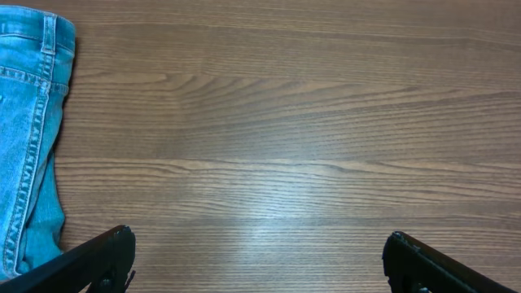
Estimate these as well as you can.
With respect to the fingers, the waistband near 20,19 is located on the left.
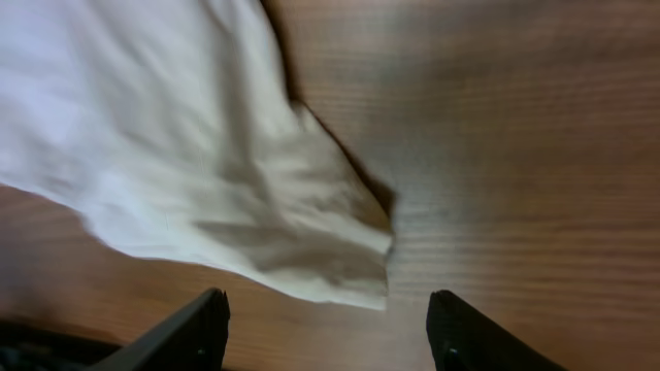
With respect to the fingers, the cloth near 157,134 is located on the left.
